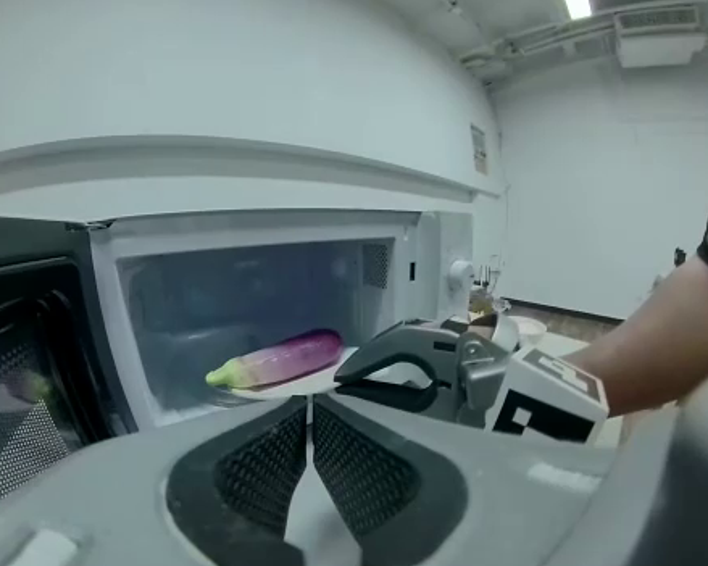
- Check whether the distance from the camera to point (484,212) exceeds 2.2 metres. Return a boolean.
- true
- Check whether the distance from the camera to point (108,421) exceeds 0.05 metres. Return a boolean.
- true
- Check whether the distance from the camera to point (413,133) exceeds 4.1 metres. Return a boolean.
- false
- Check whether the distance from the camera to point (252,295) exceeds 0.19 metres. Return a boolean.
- true
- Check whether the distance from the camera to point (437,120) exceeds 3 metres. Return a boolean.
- false
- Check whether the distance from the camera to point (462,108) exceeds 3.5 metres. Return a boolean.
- false
